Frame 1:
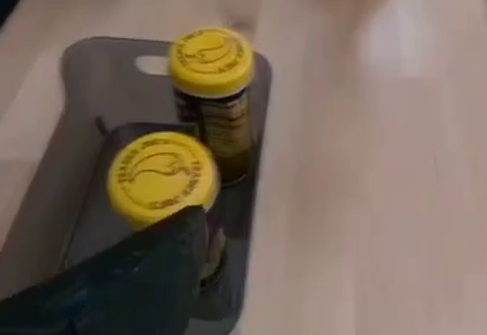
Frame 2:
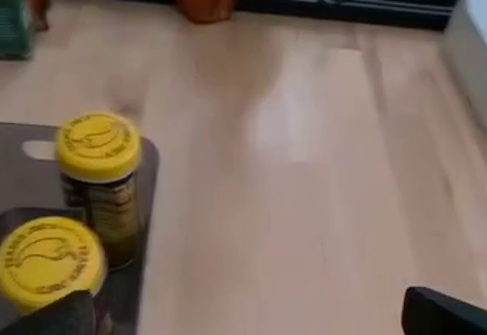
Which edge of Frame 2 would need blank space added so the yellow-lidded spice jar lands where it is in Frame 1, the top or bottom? Bottom
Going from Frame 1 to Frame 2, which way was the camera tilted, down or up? Up
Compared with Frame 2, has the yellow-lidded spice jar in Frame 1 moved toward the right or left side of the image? Right
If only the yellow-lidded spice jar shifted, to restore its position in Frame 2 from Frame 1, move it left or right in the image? Left
